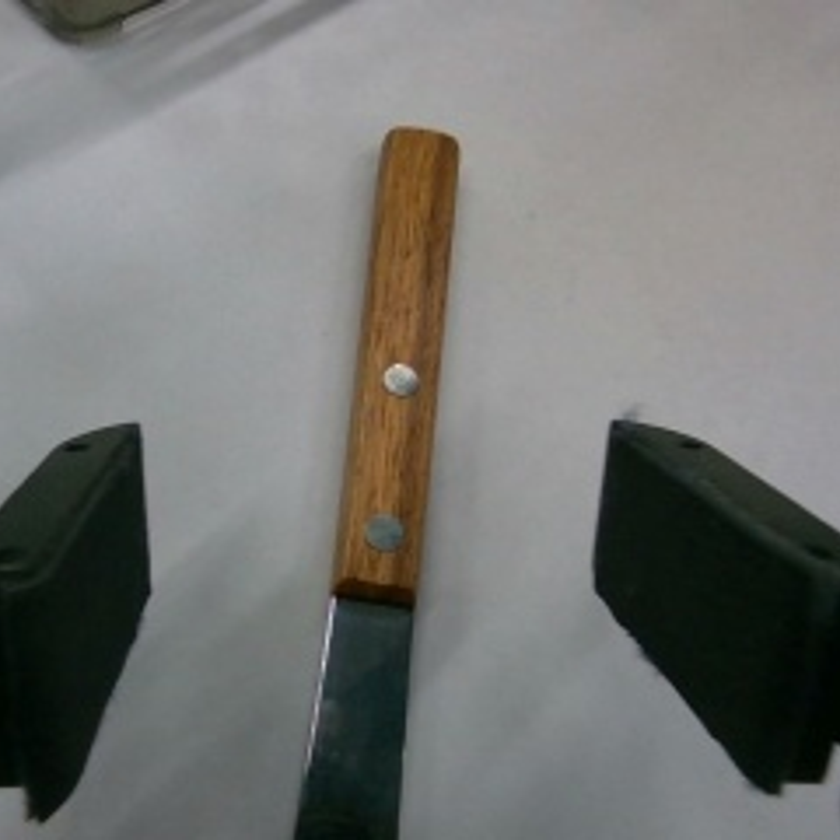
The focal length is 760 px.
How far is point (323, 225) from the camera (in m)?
0.158
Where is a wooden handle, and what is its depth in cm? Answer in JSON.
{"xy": [390, 446], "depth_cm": 12.6}
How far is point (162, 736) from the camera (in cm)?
11.3
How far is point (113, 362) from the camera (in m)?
0.140
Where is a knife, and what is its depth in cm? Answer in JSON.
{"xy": [355, 761], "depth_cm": 10.9}
